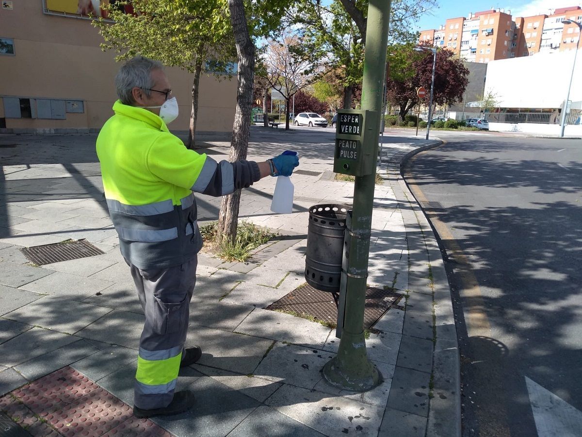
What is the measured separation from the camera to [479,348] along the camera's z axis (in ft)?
12.2

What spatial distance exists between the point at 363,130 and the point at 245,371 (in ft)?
5.93

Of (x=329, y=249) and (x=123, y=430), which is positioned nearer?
(x=123, y=430)

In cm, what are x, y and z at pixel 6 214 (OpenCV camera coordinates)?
(-427, -5, 653)

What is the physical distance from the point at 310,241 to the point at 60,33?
65.2 feet

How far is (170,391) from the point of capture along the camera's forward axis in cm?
254

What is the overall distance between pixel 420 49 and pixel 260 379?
75.5 ft

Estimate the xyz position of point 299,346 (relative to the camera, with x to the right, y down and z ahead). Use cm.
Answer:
(6, 99, 337)

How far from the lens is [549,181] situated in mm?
11867

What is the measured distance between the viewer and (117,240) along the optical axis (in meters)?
5.63

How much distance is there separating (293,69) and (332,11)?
63.5 feet

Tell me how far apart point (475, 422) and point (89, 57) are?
21.0 metres

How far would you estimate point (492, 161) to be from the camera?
1636cm

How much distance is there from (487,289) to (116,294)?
3.93 meters

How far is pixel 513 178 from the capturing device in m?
12.3

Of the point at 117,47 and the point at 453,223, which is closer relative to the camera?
the point at 453,223

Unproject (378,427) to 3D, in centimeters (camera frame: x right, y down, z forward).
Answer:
(51, 122, 254)

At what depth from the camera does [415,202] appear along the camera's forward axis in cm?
891

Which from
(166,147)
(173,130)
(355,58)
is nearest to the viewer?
(166,147)

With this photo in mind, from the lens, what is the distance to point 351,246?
277cm

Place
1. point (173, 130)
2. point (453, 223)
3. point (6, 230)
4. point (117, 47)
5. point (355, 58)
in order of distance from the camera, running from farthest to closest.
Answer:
1. point (173, 130)
2. point (117, 47)
3. point (355, 58)
4. point (453, 223)
5. point (6, 230)

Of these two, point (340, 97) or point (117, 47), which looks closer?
point (117, 47)

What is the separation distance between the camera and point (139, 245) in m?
2.38
